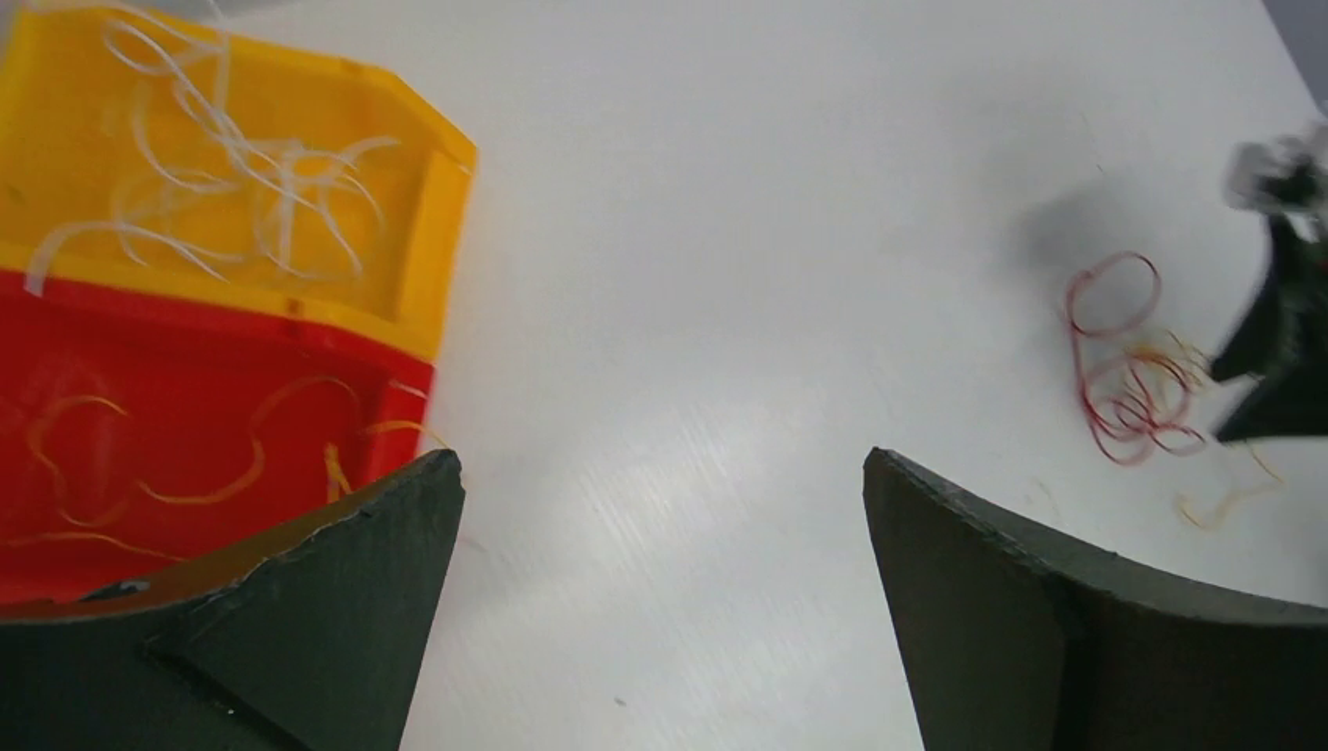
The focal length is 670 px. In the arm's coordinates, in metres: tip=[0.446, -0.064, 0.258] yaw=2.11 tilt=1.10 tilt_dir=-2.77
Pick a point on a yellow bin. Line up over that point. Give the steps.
Yellow bin: pixel (357, 280)
Going straight down, the gripper lands at: (543, 499)
Gap right in the picture ≈ -0.104 m
Gap up in the picture ≈ 0.110 m
Picture right, in the arm's axes = (cos(yaw), sin(yaw)) = (cos(2.11), sin(2.11)) = (-0.513, 0.858)
Picture up, in the arm's axes = (-sin(yaw), cos(yaw)) = (-0.858, -0.513)
Move = gap right × picture right + gap up × picture up = -0.104 × (-0.513, 0.858) + 0.110 × (-0.858, -0.513) = (-0.041, -0.146) m
New position = tip + move = (0.446, -0.064) + (-0.041, -0.146) = (0.405, -0.210) m
Distance to move = √((-0.041)² + (-0.146)²) = 0.152 m
Lined up before the move (within 0.02 m)? 0.152 ≥ 0.02, so no
